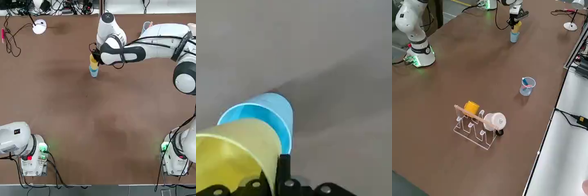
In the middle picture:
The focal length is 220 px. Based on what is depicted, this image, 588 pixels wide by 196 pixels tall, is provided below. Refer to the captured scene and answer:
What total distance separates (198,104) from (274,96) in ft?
0.389

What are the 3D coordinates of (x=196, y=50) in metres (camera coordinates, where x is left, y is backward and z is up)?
(0.131, -0.289, 0.064)

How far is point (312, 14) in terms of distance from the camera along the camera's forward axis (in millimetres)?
258

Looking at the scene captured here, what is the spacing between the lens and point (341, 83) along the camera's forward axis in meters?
0.275

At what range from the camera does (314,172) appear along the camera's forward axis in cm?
31.1

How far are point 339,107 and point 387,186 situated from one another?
127 mm

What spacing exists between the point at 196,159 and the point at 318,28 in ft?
0.628

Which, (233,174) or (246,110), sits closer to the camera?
(233,174)

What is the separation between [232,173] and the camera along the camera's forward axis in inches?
7.22

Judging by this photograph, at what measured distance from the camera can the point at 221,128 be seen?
0.138 metres

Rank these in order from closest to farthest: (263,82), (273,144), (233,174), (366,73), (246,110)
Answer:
(273,144)
(233,174)
(246,110)
(366,73)
(263,82)

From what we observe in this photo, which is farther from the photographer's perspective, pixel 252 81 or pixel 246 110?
pixel 252 81

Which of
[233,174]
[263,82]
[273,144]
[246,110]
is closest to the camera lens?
[273,144]

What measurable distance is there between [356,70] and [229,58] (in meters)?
0.163

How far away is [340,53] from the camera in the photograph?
0.266 meters

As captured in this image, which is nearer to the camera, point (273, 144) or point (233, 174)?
point (273, 144)

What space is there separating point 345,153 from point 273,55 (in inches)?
6.33

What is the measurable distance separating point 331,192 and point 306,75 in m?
0.189

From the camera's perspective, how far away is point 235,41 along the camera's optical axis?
279 mm

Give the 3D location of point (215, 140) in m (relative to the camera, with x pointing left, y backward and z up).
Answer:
(0.065, -0.183, -0.035)

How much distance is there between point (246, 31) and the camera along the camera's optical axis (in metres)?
0.274

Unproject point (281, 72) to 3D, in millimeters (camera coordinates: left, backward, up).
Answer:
(15, -281, 32)

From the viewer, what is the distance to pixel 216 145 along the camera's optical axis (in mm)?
183
